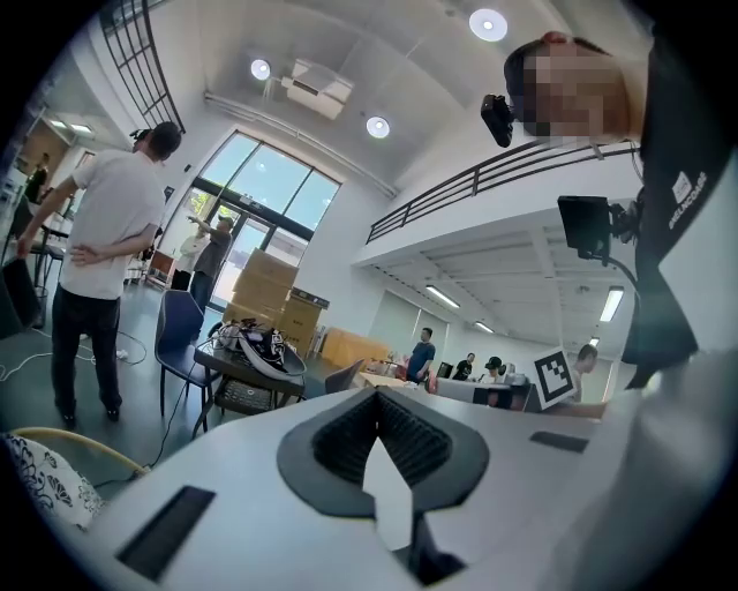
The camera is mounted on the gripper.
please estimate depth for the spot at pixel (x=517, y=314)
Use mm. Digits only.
3481

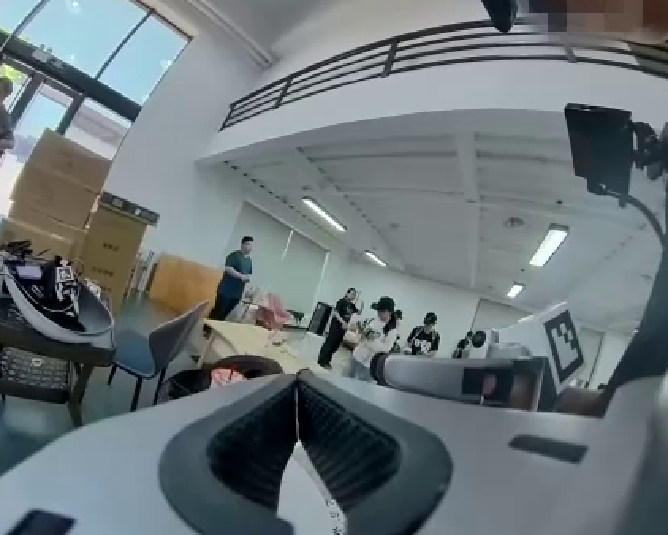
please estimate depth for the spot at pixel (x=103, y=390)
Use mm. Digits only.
962

